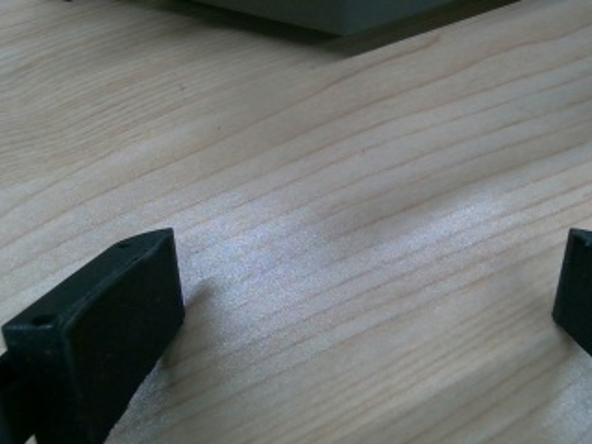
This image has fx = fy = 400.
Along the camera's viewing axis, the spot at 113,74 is 177 mm out.
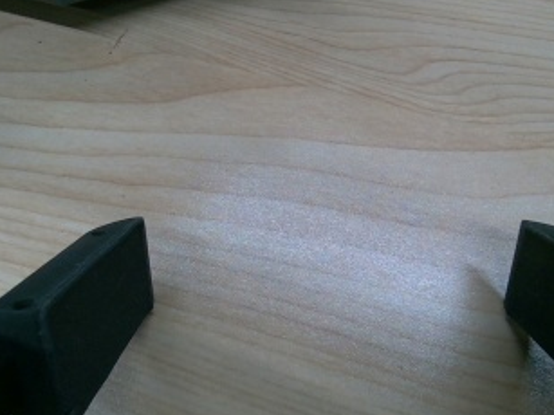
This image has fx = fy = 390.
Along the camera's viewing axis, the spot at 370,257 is 78 mm out.
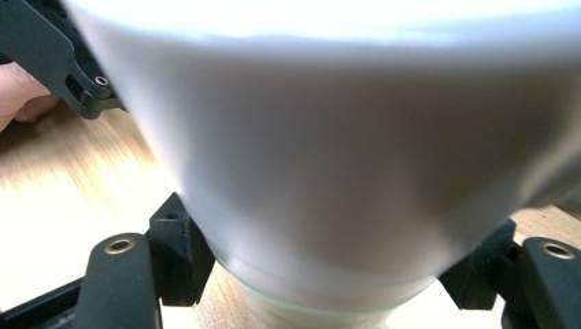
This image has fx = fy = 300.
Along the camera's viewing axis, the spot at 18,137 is 138 mm out.
